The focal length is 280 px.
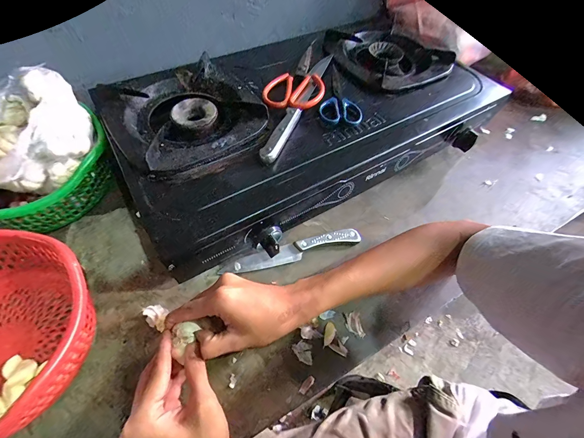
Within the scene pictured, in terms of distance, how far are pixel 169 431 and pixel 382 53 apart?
656 millimetres

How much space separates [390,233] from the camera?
0.440m

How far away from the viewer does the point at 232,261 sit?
0.384 meters

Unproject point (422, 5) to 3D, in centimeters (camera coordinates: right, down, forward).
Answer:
(28.1, -46.0, 59.5)

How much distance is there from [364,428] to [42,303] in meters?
0.464

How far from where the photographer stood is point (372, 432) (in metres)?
0.395

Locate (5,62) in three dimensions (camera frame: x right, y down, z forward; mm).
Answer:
(-434, -237, 417)

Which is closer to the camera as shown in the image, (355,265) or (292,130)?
(355,265)

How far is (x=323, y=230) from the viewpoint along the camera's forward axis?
42.9 centimetres

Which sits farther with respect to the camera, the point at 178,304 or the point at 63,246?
the point at 178,304

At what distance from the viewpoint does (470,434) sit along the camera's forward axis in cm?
39.4

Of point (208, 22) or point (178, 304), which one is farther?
point (208, 22)

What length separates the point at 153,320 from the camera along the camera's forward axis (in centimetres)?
33.7

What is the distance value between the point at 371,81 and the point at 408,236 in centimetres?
29.0

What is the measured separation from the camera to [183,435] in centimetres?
23.3

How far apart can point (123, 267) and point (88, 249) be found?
0.204 ft

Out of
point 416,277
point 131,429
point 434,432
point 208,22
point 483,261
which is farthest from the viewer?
point 208,22

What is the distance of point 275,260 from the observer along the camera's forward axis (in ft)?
1.286

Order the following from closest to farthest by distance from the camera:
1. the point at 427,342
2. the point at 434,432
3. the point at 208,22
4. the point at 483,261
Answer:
the point at 483,261 → the point at 434,432 → the point at 208,22 → the point at 427,342

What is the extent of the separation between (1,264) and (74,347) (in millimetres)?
166

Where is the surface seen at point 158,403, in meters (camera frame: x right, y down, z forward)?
(-0.118, 0.164, 0.245)

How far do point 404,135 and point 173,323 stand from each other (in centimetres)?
42.2

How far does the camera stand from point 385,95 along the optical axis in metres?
0.500
